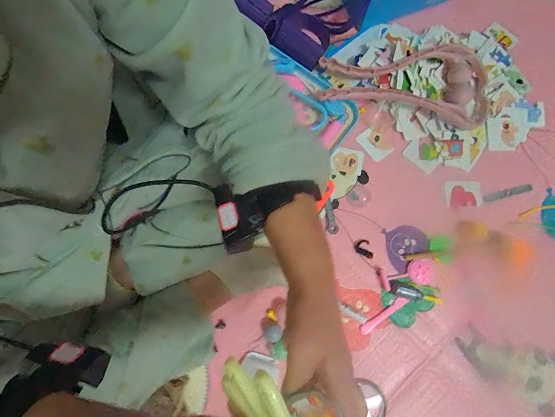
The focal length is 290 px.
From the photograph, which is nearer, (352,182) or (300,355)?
(300,355)

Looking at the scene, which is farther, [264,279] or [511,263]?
[511,263]

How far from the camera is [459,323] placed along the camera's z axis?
0.509 m

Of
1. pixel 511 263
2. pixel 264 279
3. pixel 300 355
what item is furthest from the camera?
pixel 511 263

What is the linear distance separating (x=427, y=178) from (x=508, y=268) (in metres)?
0.212

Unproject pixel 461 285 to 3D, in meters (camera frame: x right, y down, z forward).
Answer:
(0.330, 0.138, 0.514)

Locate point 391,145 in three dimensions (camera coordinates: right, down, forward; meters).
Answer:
(0.231, -0.128, 0.582)

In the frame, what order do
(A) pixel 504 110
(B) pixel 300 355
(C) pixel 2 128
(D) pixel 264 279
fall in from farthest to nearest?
(A) pixel 504 110 > (D) pixel 264 279 > (B) pixel 300 355 > (C) pixel 2 128

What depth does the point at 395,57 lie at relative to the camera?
58.5cm

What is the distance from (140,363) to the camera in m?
0.400

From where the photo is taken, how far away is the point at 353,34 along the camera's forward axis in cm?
65.1

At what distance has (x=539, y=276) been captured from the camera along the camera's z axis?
52.3 cm

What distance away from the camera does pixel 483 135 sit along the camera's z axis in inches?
22.84

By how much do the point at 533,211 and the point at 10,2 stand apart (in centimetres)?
75.1

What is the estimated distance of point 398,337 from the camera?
1.674 feet

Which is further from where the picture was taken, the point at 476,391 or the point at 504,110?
the point at 504,110

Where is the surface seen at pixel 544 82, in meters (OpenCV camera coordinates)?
(0.772, -0.364, 0.830)

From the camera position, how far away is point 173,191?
0.440 m

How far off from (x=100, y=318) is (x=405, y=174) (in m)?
0.574

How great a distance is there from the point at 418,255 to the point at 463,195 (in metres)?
0.155

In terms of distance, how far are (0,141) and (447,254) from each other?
0.602 m

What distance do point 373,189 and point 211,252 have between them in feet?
1.062

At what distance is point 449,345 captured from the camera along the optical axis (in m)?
0.506
